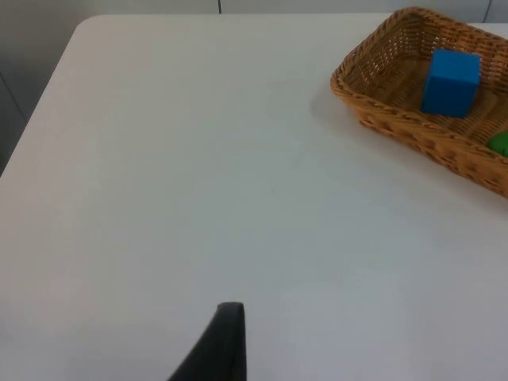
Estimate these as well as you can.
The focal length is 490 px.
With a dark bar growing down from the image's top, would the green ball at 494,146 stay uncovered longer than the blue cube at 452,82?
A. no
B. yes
B
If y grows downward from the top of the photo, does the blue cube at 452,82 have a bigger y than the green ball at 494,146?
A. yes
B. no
B
